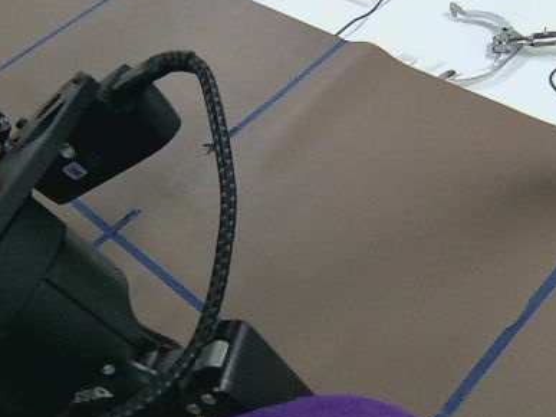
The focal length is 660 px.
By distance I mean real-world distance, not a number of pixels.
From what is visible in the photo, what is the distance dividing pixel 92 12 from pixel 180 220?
1.612ft

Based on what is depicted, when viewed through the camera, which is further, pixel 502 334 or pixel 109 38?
pixel 109 38

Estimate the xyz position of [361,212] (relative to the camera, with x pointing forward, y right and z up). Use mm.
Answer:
(700, 87, -4)

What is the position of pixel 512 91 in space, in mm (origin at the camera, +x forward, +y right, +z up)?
(927, 321, 160)

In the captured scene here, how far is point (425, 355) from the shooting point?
1.907 feet

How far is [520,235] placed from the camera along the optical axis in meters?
0.646

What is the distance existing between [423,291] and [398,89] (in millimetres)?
289

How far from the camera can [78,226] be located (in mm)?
761

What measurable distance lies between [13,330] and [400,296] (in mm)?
468

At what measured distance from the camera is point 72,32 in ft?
3.388

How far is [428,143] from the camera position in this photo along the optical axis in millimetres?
747

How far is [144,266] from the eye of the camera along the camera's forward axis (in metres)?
0.704

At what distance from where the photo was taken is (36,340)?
0.208m

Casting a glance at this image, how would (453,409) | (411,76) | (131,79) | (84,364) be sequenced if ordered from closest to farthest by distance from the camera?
1. (84,364)
2. (131,79)
3. (453,409)
4. (411,76)

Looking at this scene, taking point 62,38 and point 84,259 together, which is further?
point 62,38

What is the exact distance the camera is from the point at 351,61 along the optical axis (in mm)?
862

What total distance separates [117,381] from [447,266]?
1.544 feet

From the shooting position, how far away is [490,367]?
22.22 inches

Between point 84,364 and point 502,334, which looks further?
point 502,334

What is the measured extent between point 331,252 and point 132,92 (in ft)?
1.475

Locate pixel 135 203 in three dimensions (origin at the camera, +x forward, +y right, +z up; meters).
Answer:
(0.767, -0.165, 0.006)

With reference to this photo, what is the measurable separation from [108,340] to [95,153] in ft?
0.264

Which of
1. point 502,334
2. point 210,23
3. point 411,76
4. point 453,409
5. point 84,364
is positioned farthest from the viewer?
point 210,23
